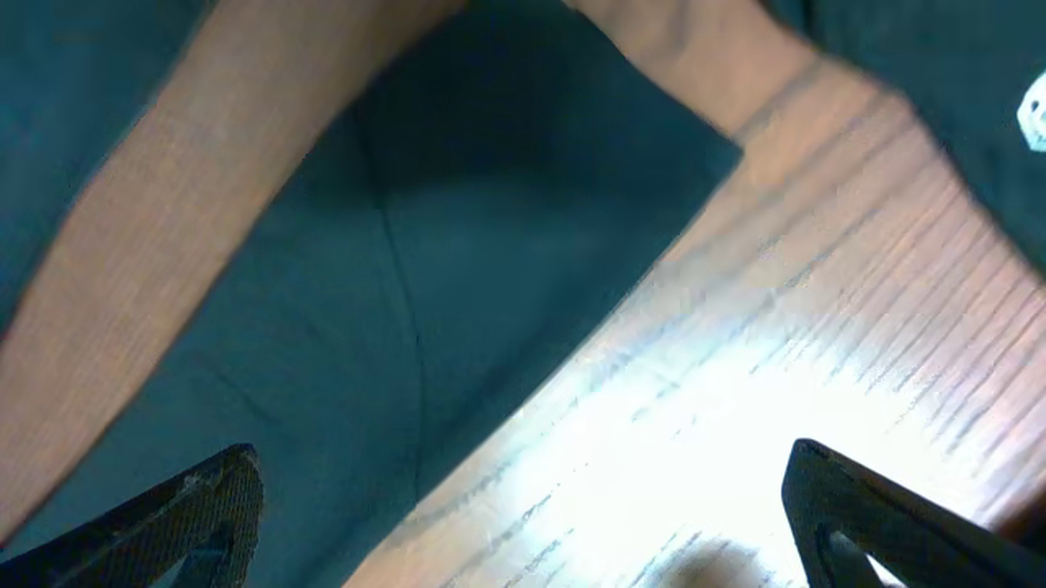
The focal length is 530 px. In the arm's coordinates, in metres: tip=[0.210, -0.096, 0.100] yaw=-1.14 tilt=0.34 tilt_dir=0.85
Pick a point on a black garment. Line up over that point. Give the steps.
Black garment: at (487, 201)
Going straight down, the gripper lands at: (560, 347)
Offset right in the picture ≈ -0.028 m
Offset up in the picture ≈ 0.056 m
Picture right, in the arm's axes = (cos(yaw), sin(yaw)) = (cos(-1.14), sin(-1.14)) = (0.418, -0.909)
Picture up, in the arm's axes = (-sin(yaw), cos(yaw)) = (0.909, 0.418)
Move = offset right × picture right + offset up × picture up = -0.028 × (0.418, -0.909) + 0.056 × (0.909, 0.418) = (0.039, 0.049) m
New position = tip + move = (0.210, -0.096) + (0.039, 0.049) = (0.249, -0.047) m
Length of the move = √(0.039² + 0.049²) = 0.063 m
Lined up before moving (within 0.02 m)? 0.063 ≥ 0.02, so no
